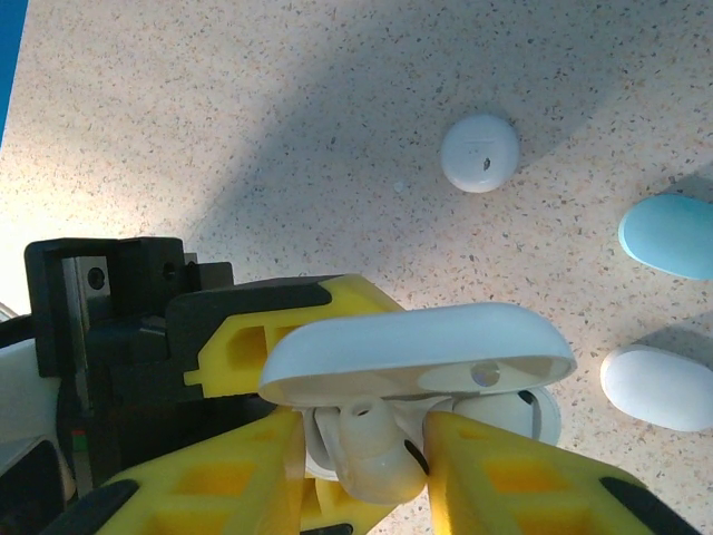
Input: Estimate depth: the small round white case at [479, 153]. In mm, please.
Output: 273
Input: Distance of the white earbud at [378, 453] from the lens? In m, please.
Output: 0.088
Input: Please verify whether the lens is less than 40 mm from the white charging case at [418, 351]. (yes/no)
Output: No.
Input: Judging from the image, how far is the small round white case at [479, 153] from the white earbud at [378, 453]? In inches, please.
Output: 9.0
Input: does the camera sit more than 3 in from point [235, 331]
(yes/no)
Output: Yes.
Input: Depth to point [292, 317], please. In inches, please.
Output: 4.2
